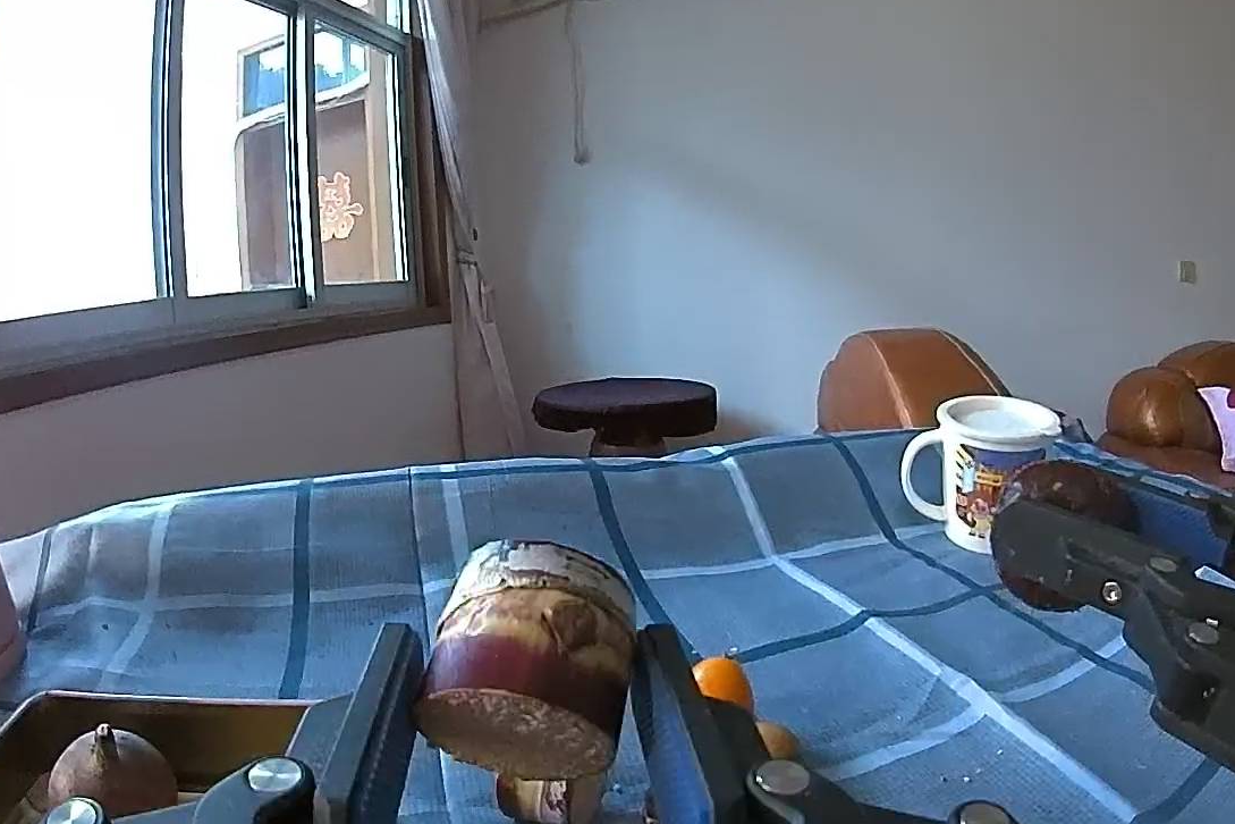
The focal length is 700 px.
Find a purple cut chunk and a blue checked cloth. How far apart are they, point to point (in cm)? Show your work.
Purple cut chunk: pixel (532, 657), depth ≈ 9.8 cm
Blue checked cloth: pixel (855, 623), depth ≈ 34.2 cm
Offset across the image ≈ 19.0 cm
Depth offset = 34.2 − 9.8 = 24.4 cm
Straight-line distance = √(offset across the image² + depth offset²) = √(19.0² + 24.4²) = 30.9 cm
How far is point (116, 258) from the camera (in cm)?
126.8
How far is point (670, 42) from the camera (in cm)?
226.7
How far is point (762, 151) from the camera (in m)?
2.271
